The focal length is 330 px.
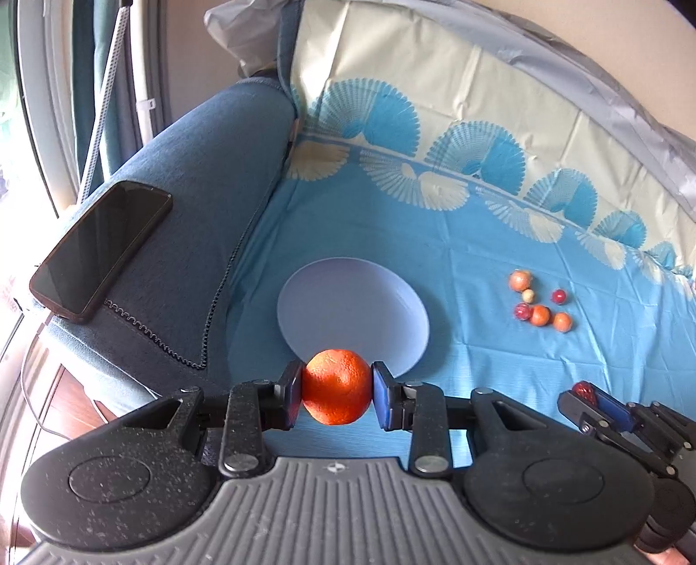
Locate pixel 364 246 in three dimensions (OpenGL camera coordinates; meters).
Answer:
(0.042, 0.074, -0.538)

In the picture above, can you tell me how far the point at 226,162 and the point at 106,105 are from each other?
40.6 cm

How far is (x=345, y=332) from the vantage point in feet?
1.347

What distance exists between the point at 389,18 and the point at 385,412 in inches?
29.32

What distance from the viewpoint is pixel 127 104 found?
0.615 metres

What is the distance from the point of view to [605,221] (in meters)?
0.729

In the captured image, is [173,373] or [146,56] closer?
[173,373]

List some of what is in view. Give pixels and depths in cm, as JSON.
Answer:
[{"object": "blue armrest", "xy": [183, 209], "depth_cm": 30.6}, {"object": "black phone", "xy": [100, 248], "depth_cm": 22.4}, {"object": "pale lilac plate", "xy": [348, 300], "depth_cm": 44.4}]

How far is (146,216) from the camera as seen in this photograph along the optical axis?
0.261 metres

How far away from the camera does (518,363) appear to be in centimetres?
42.7

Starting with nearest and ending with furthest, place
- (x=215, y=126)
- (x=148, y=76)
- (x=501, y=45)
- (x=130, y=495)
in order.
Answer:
(x=130, y=495) < (x=215, y=126) < (x=501, y=45) < (x=148, y=76)

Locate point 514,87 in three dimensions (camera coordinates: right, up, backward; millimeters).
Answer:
(410, 476, -565)

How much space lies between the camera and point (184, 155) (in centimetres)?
34.6

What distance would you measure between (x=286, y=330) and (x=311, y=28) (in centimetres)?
63.3

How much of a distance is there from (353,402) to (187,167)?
33.9 cm

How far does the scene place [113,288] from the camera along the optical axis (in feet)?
0.717

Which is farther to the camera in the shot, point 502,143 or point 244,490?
point 502,143

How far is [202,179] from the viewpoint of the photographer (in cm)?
34.6
